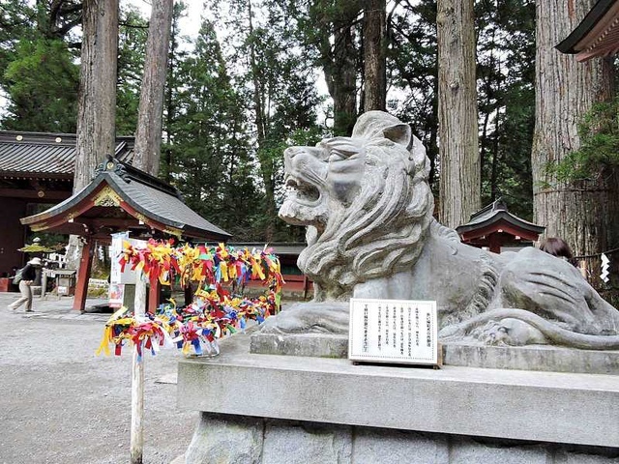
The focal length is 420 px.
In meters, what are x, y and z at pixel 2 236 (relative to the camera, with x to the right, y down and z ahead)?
(-10.65, 0.15, 14.65)

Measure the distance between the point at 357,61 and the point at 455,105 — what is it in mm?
8788

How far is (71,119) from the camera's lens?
1700 centimetres

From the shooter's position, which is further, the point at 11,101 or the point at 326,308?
the point at 11,101

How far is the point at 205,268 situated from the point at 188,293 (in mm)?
6802

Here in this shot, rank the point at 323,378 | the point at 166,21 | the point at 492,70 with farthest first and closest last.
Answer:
the point at 492,70, the point at 166,21, the point at 323,378

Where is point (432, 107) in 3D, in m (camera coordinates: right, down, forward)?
(4.30, -4.34, 14.75)

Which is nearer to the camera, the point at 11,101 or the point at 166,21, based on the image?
the point at 166,21

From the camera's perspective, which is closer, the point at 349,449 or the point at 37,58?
the point at 349,449

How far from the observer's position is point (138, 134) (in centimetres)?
1145

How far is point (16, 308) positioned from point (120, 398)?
7010 mm

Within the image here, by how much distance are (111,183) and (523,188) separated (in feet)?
43.7

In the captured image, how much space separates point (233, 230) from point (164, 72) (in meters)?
7.22

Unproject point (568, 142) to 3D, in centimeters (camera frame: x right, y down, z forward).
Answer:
(336, -116, 548)

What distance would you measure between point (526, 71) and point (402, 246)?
14441 mm

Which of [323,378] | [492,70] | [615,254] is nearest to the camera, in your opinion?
[323,378]

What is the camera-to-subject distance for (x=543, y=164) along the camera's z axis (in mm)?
5629

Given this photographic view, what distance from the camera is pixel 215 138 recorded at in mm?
18109

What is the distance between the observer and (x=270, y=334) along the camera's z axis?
1.99 m

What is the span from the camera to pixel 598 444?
1.52 m

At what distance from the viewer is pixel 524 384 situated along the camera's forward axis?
157 centimetres

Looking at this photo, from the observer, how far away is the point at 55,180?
1327cm

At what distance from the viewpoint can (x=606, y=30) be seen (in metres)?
4.49
